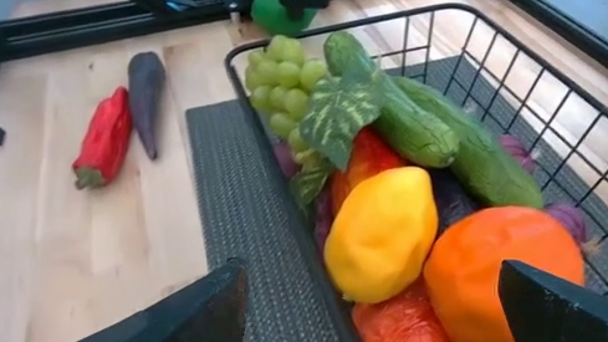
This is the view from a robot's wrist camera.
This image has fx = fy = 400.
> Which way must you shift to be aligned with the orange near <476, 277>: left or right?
Right!
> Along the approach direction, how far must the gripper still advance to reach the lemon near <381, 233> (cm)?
Around 8.8 centimeters to go.
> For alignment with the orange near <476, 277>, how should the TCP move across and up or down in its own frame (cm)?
It's 5.0 centimeters to the right and 3.9 centimeters down in the gripper's frame.
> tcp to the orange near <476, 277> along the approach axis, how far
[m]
Something like 0.063 meters.
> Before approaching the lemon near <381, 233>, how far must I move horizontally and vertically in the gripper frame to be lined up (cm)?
To center the lemon near <381, 233> on the tool axis, the gripper moves 0.8 centimeters to the right and 2.8 centimeters down.
